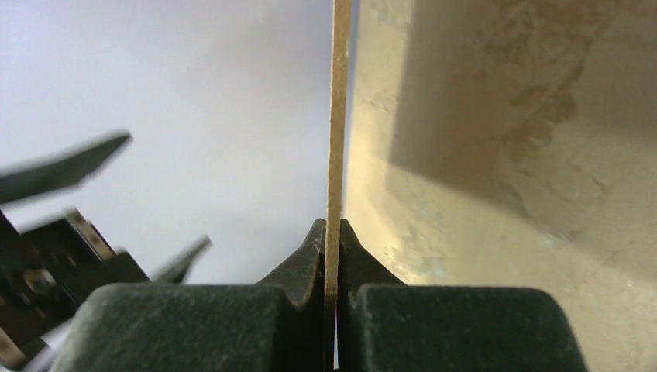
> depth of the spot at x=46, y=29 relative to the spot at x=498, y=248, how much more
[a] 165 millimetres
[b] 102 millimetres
b
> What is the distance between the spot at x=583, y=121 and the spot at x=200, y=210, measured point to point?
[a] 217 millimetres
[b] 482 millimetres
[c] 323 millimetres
b
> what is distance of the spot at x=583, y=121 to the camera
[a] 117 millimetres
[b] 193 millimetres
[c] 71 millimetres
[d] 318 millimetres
b
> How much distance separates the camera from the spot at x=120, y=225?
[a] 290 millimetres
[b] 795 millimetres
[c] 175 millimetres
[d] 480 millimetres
d
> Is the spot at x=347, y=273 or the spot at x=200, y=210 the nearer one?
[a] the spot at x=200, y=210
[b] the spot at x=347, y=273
b
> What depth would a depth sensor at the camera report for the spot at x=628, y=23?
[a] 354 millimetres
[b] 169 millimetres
b
